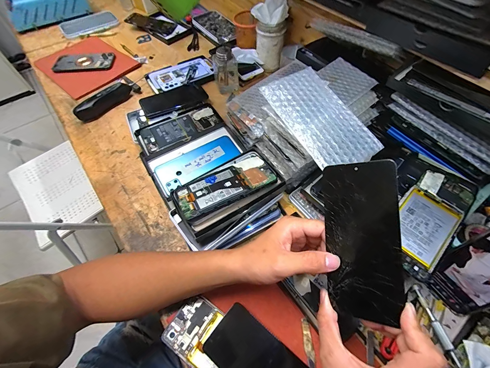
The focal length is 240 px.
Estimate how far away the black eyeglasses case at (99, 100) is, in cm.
57.6
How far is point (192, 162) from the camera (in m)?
0.46
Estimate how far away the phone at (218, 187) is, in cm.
39.5
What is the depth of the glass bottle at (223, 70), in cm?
59.9
